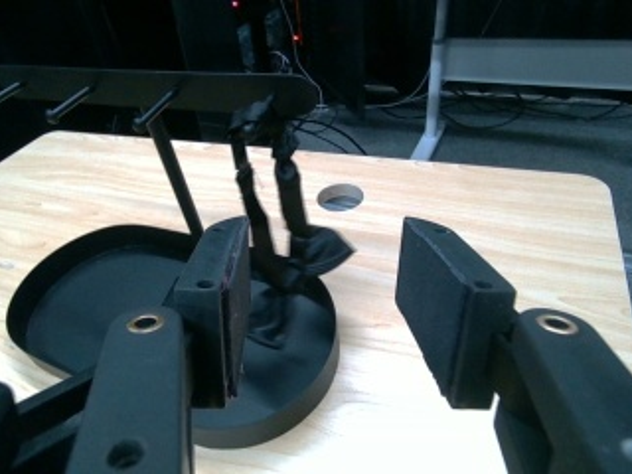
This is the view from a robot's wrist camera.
<question>Any tray in view?</question>
<answer>Yep.</answer>
